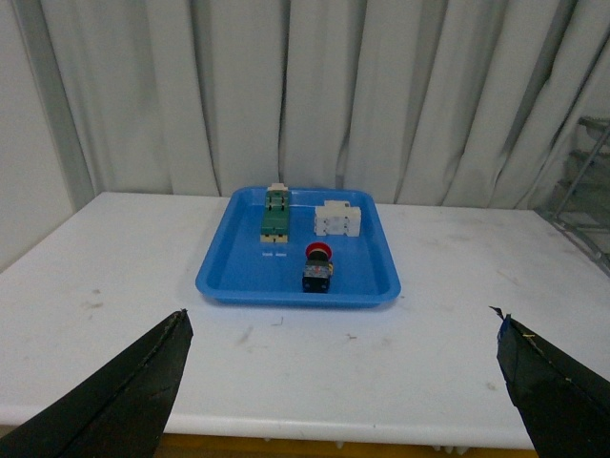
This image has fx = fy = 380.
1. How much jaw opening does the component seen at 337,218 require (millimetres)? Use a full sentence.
The component seen at 337,218 is roughly 75 millimetres across.
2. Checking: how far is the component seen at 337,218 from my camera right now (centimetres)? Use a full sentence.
From the viewpoint of this photo, the component seen at 337,218 is 62.6 centimetres away.
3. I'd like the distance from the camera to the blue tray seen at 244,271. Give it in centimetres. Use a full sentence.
From where the picture was taken, the blue tray seen at 244,271 is about 55.1 centimetres away.
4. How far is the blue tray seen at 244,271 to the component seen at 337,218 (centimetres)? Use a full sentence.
The 3D distance between the blue tray seen at 244,271 and the component seen at 337,218 comes to 17.9 centimetres.
